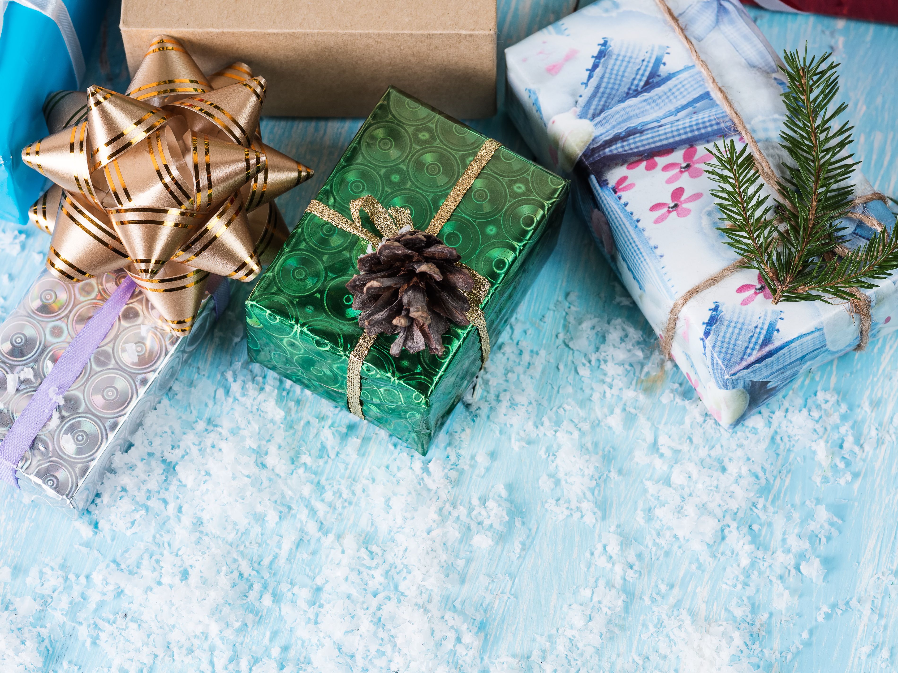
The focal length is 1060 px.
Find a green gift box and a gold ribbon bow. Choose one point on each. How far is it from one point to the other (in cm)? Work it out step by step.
Green gift box: pixel (330, 257), depth ≈ 34.3 cm
Gold ribbon bow: pixel (161, 180), depth ≈ 32.8 cm
Difference across the image ≈ 5.5 cm
Depth difference = 34.3 - 32.8 = 1.5 cm
Total distance = √(difference across the image² + depth difference²) = √(5.5² + 1.5²) = 5.7 cm
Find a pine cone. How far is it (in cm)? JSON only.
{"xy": [411, 291], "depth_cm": 31.1}
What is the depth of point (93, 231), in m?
0.339
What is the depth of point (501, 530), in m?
0.370
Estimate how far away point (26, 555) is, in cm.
37.0
